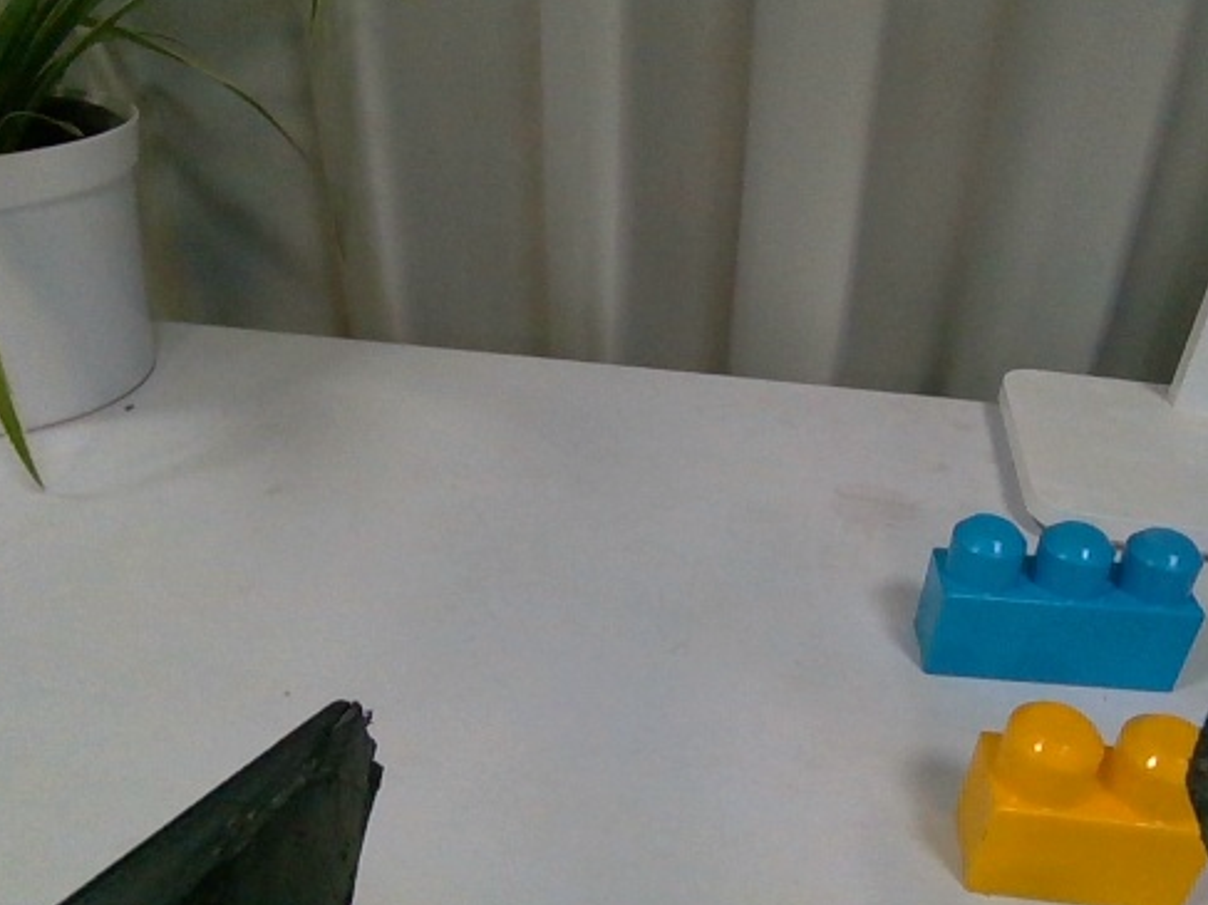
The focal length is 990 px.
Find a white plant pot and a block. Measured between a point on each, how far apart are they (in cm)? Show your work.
White plant pot: at (43, 221), depth ≈ 43.3 cm
Block: at (1062, 616), depth ≈ 35.6 cm
Offset across the image ≈ 45.2 cm
Depth offset = 43.3 - 35.6 = 7.7 cm
Total distance = √(offset across the image² + depth offset²) = √(45.2² + 7.7²) = 45.9 cm
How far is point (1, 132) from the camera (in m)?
0.453
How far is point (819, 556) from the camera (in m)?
0.441
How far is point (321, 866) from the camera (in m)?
0.087
